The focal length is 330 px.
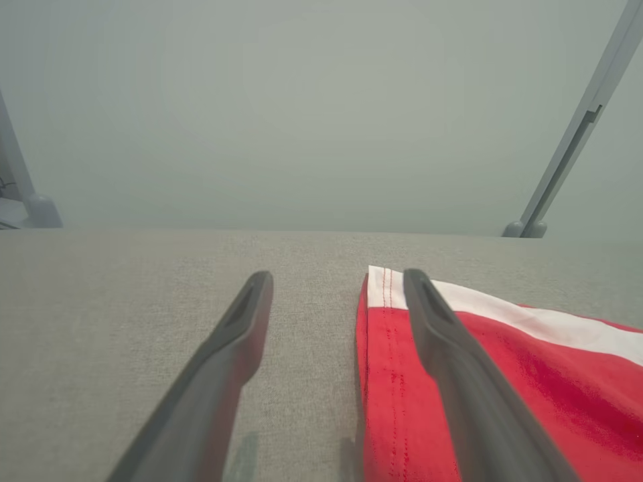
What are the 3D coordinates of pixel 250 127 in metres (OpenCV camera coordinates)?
(-0.098, -0.156, 0.467)

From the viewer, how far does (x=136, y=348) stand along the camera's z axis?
0.192 m

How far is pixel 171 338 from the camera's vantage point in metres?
0.201

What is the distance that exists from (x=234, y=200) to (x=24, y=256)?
29.4 centimetres

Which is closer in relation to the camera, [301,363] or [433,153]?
[301,363]

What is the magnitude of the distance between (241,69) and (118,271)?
0.982 feet

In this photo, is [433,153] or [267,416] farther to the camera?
[433,153]

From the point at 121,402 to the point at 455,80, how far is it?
0.501 metres

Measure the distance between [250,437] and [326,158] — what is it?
1.338 ft

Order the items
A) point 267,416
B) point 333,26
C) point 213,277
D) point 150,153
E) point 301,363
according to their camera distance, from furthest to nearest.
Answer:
point 150,153 > point 333,26 > point 213,277 > point 301,363 > point 267,416

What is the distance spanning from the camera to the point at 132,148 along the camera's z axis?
0.471 m

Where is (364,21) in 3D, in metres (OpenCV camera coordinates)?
(0.051, -0.266, 0.403)

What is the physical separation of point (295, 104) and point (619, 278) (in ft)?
1.459

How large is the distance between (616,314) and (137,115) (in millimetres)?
583

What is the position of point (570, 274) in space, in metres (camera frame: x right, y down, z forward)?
(0.262, 0.035, 0.325)

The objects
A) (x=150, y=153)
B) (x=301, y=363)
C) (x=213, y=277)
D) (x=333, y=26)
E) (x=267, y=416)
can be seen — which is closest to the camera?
(x=267, y=416)

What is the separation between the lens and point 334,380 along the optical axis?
0.187 metres

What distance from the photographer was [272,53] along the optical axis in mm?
418

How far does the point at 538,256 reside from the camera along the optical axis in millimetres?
352

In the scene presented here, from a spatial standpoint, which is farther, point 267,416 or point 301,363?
point 301,363

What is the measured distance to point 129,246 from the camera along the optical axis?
0.281m

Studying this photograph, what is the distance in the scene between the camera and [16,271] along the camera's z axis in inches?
9.47

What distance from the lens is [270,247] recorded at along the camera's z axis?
30.2 centimetres
